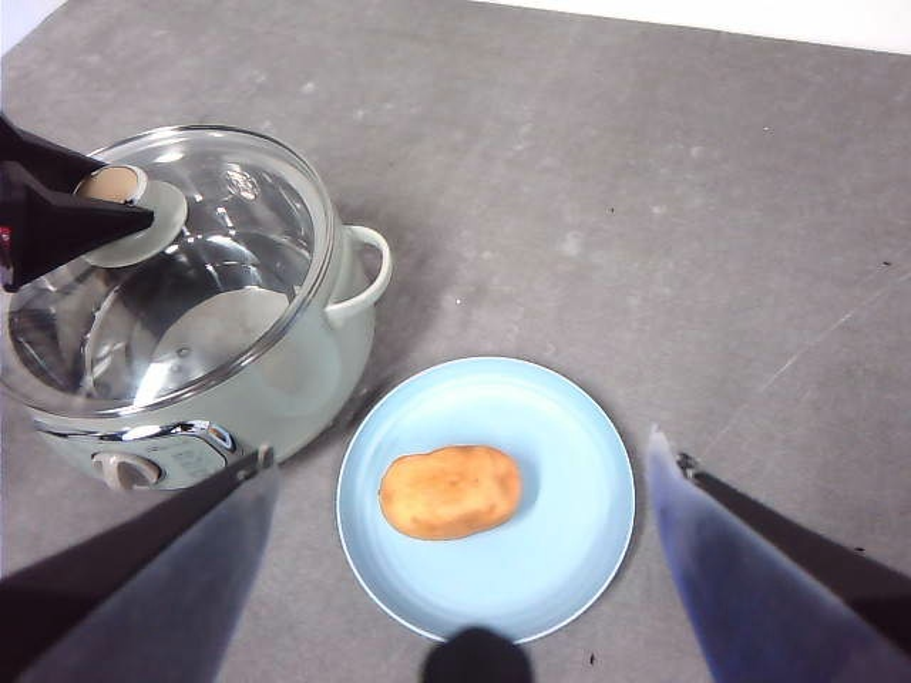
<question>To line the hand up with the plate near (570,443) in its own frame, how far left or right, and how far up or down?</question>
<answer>right: 7.5 cm, down: 16.5 cm</answer>
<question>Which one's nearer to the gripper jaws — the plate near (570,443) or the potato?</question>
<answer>the potato</answer>
